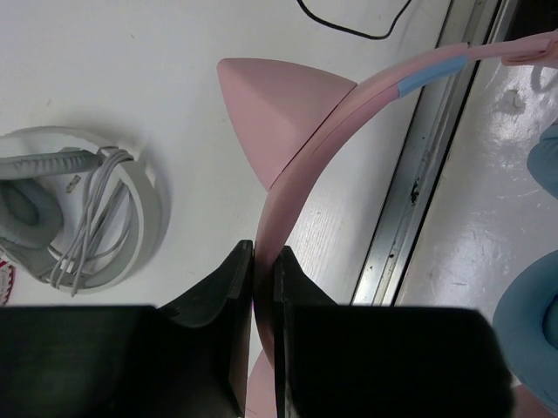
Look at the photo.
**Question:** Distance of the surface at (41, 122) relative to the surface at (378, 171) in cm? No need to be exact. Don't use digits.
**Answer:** forty-four centimetres

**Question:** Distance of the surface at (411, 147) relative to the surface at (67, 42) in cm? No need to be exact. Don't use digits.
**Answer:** forty-five centimetres

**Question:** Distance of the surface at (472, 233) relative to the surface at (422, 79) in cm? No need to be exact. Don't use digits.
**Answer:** twenty-eight centimetres

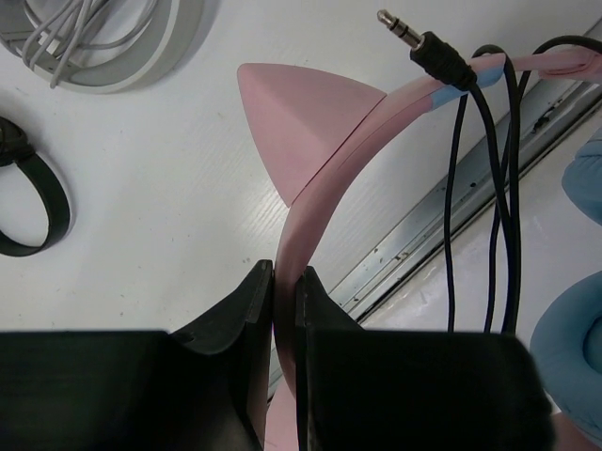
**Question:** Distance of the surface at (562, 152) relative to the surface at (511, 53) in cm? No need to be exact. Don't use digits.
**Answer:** eight centimetres

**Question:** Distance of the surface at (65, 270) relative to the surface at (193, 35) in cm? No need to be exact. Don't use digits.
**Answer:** thirty-two centimetres

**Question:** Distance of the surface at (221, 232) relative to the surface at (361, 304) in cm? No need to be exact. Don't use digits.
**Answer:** sixteen centimetres

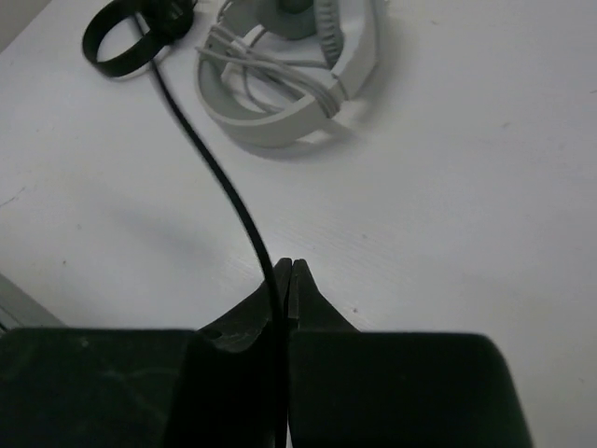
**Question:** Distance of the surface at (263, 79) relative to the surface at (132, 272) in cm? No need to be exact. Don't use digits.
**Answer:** twenty-five centimetres

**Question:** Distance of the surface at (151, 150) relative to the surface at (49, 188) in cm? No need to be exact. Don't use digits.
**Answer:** fourteen centimetres

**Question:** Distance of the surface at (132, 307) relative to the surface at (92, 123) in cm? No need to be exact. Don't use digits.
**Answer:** twenty-six centimetres

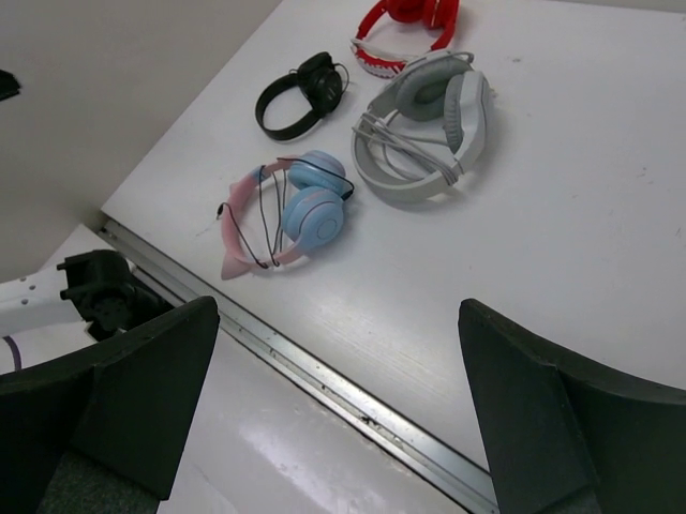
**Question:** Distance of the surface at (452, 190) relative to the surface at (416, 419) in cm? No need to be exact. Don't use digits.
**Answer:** thirty-one centimetres

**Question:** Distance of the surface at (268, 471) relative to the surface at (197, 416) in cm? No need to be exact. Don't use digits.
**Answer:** thirteen centimetres

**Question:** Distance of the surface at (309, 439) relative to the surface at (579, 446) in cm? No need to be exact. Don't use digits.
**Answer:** forty-six centimetres

